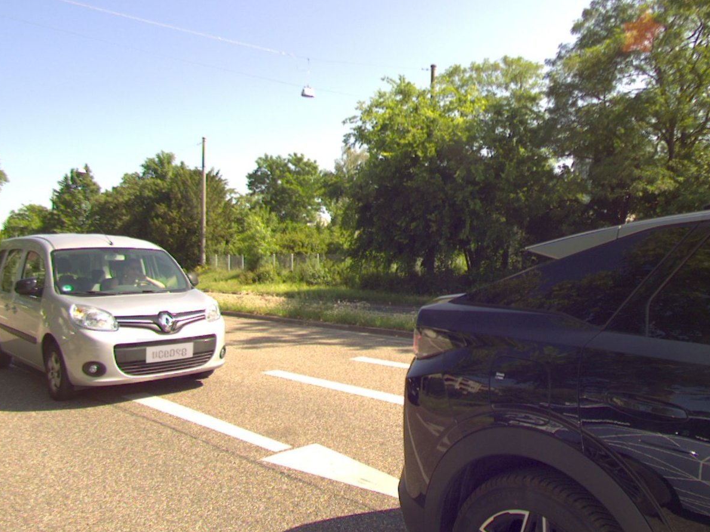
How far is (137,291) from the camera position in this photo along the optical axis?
725 cm

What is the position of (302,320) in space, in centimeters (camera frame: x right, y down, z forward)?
(-115, 117, 1342)

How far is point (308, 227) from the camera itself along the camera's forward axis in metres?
59.3

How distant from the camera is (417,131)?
884 inches

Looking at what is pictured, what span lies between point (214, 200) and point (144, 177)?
1298 centimetres

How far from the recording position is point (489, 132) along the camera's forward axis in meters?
20.9

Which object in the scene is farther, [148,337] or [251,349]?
[251,349]

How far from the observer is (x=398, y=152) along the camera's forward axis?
21213 millimetres

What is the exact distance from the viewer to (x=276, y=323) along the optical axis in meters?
14.0

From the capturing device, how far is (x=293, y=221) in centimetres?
6151

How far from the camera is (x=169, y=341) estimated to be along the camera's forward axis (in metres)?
6.70

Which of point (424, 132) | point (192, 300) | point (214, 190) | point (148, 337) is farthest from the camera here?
point (214, 190)

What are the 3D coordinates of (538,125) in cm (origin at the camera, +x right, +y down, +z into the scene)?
(684, -511, 2158)

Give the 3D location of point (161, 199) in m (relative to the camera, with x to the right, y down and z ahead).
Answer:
(-16.85, -5.70, 54.06)

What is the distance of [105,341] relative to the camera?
6262 millimetres

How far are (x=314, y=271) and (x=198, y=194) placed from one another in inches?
818

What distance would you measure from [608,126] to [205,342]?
14.8 meters

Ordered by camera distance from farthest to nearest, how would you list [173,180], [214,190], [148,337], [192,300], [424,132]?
[173,180]
[214,190]
[424,132]
[192,300]
[148,337]

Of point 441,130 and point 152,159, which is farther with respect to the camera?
point 152,159

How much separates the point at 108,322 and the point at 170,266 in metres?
1.60

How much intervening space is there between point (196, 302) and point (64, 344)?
4.71 ft

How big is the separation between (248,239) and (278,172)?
77.0 ft

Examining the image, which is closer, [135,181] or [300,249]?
[300,249]
